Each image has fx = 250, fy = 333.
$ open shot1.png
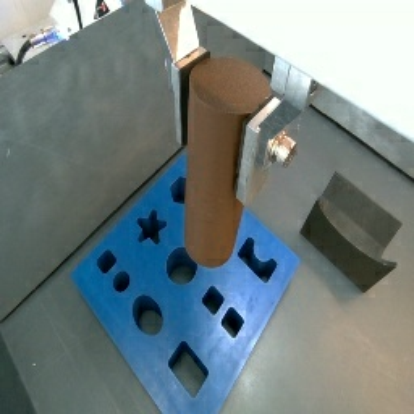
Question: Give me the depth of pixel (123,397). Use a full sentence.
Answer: Seen from the camera, pixel (123,397) lies at a depth of 32.5 centimetres.

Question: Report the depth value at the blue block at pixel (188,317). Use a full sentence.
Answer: The camera is separated from the blue block at pixel (188,317) by 32.2 centimetres.

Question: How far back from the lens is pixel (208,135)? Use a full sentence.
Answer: Along the camera's viewing axis, pixel (208,135) is 12.5 centimetres out.

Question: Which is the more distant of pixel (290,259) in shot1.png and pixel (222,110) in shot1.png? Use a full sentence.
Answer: For pixel (290,259) in shot1.png versus pixel (222,110) in shot1.png, the deeper object is pixel (290,259) in shot1.png.

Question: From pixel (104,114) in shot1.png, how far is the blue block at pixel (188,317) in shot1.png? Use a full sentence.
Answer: Pixel (104,114) in shot1.png and the blue block at pixel (188,317) in shot1.png are 27.8 centimetres apart.

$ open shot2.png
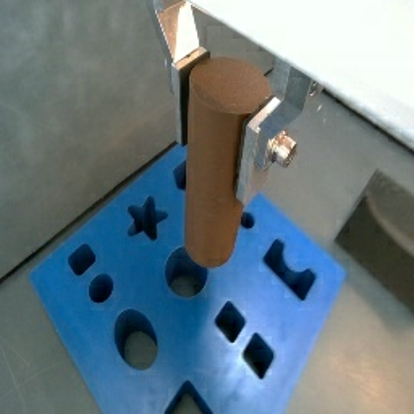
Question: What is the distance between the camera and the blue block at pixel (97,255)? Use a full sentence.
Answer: The depth of the blue block at pixel (97,255) is 25.5 centimetres.

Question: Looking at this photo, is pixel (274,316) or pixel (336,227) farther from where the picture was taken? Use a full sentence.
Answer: Of the two, pixel (274,316) and pixel (336,227), the farther is pixel (336,227).

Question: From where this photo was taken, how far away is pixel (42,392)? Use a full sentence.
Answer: The depth at pixel (42,392) is 23.9 centimetres.

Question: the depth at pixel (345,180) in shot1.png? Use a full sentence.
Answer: Pixel (345,180) in shot1.png sits 44.4 centimetres from the camera.

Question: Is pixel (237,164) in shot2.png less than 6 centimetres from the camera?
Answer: no

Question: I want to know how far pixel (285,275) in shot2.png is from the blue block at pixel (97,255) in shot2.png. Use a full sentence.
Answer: The estimated distance from the blue block at pixel (97,255) in shot2.png to pixel (285,275) in shot2.png is 19.8 centimetres.

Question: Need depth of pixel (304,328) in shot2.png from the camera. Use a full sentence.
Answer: From where the picture was taken, pixel (304,328) in shot2.png is about 23.4 centimetres away.

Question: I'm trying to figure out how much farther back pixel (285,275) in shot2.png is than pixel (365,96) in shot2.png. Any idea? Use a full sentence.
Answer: From the camera, pixel (285,275) in shot2.png is more distant than pixel (365,96) in shot2.png by 21.0 centimetres.

